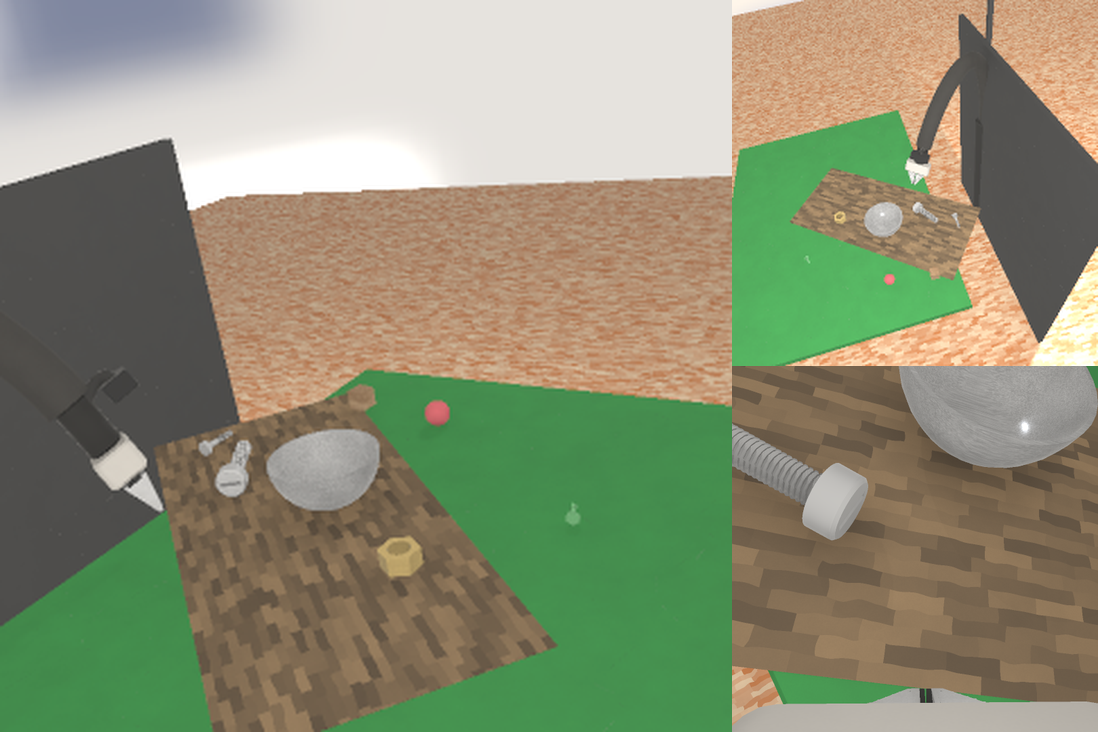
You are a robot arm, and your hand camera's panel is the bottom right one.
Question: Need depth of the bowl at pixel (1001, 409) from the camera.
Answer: The camera is 253 mm from the bowl at pixel (1001, 409).

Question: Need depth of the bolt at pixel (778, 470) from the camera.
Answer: The camera is 161 mm from the bolt at pixel (778, 470).

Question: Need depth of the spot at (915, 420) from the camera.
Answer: The camera is 233 mm from the spot at (915, 420).

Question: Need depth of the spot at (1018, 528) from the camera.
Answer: The camera is 214 mm from the spot at (1018, 528).

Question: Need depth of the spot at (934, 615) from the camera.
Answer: The camera is 175 mm from the spot at (934, 615).

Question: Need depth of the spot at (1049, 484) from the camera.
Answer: The camera is 239 mm from the spot at (1049, 484).

